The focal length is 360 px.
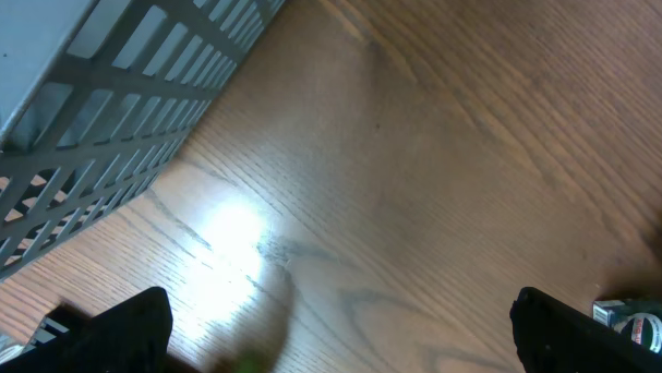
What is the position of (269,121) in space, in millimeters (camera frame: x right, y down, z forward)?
(-59, -62, 341)

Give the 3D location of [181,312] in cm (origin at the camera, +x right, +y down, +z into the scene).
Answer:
(-15.5, 13.1, 37.0)

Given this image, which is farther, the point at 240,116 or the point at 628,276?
the point at 628,276

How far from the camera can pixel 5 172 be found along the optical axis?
0.370 ft

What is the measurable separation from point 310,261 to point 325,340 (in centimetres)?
9.1

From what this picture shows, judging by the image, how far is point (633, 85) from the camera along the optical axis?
13.41 inches

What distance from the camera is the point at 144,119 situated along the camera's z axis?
186 mm

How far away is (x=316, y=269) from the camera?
0.365 meters

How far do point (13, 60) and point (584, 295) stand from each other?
47.7 centimetres

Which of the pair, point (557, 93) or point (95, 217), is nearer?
point (95, 217)

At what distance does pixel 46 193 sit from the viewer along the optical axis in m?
0.145

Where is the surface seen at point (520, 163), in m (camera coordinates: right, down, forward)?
(0.191, -0.024, 0.352)

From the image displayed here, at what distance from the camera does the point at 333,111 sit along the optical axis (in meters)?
0.341

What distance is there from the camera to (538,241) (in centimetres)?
36.5

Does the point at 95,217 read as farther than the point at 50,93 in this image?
Yes

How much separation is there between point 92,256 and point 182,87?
0.253 m

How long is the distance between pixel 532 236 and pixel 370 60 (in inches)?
9.68

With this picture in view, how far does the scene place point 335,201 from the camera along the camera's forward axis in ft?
1.163

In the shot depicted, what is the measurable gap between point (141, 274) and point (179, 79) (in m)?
0.252

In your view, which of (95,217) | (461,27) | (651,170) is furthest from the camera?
(651,170)

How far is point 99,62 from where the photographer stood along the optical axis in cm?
11.7

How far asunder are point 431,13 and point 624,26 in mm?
190

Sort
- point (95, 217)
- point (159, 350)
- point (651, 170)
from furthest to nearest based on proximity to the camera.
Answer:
point (651, 170), point (95, 217), point (159, 350)
